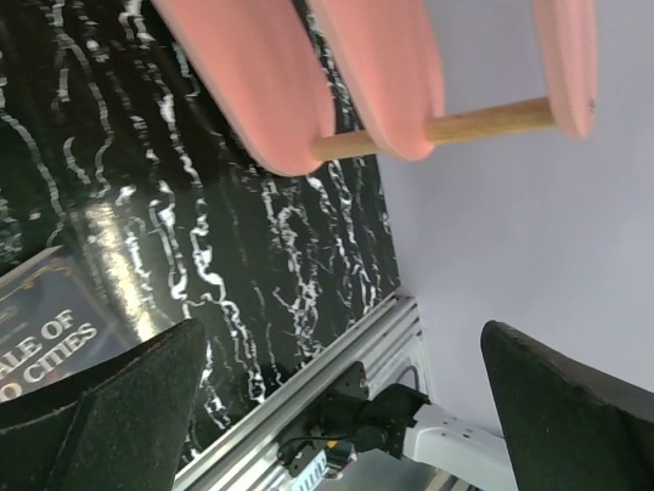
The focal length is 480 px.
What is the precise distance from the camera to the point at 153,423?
4.20 inches

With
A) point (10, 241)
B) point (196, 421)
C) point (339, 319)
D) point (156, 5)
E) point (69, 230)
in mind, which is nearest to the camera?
point (10, 241)

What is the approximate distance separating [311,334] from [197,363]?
535mm

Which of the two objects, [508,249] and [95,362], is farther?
[508,249]

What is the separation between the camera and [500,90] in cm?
68.5

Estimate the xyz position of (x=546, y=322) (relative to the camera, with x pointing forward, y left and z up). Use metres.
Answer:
(0.763, -0.366, -0.129)

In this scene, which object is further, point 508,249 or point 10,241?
point 508,249

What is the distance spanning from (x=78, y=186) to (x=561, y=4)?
1.332 ft

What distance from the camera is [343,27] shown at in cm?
40.8

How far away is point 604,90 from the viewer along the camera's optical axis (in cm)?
60.9

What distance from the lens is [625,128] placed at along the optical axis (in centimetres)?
60.9

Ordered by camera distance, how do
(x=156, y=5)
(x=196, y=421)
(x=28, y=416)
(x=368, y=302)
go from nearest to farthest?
(x=28, y=416)
(x=156, y=5)
(x=196, y=421)
(x=368, y=302)

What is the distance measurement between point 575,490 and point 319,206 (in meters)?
0.61

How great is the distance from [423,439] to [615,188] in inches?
17.00

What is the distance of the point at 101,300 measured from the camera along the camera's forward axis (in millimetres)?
411

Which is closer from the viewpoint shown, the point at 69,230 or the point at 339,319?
the point at 69,230

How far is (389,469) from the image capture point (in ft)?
2.70

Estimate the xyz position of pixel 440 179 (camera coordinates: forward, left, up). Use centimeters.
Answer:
(78.4, -19.0, 11.0)

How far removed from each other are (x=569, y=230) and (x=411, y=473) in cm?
54.2

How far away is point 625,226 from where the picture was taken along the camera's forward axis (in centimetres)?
64.6

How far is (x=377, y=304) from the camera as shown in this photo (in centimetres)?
80.7

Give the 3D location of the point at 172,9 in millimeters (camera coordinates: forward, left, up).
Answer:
(472, 149, 228)

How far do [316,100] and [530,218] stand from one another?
1.216 feet
